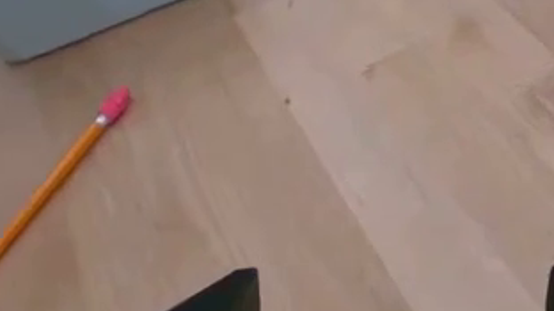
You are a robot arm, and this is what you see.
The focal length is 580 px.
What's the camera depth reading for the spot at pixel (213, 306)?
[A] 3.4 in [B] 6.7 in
[A]
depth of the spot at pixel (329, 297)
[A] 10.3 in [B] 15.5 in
[A]
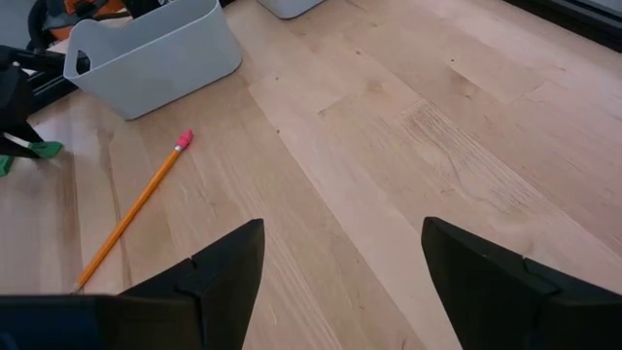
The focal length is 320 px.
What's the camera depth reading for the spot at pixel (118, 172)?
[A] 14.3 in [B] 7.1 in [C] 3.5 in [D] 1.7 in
[A]
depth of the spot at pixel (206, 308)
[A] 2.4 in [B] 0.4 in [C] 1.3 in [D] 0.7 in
[A]
